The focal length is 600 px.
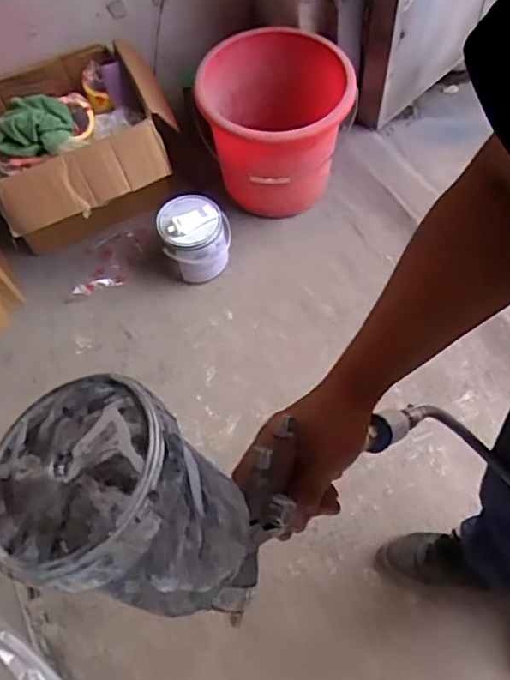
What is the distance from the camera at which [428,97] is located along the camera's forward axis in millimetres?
2071

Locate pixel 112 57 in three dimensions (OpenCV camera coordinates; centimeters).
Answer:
(-36.5, -72.4, 154.2)

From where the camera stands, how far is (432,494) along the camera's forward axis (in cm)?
126.6

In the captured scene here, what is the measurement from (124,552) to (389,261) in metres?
1.557

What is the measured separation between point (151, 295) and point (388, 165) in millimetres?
835

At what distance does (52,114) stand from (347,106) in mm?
684

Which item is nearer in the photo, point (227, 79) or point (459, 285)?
point (459, 285)

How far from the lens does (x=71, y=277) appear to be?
1.648 m

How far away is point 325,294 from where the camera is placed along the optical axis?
1.639 m

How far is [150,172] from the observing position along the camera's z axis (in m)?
1.429

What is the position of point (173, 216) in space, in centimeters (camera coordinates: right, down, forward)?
(-19.9, -30.3, 147.9)

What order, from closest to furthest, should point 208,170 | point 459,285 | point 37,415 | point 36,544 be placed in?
1. point 36,544
2. point 37,415
3. point 459,285
4. point 208,170

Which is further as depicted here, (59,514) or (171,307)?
(171,307)

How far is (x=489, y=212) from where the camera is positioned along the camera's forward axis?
0.460m

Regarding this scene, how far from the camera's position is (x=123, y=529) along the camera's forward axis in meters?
0.250

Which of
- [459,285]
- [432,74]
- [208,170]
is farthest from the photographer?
[432,74]

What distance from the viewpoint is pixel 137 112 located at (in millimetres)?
1517

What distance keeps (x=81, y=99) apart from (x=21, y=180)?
271 mm

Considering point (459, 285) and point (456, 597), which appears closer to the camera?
point (459, 285)

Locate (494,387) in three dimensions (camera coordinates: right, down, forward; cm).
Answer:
(55.0, 10.8, 138.2)

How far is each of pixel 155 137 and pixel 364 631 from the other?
1.142 meters

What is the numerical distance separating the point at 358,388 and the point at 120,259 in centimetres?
130.3

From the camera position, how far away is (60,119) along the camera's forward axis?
1.398m
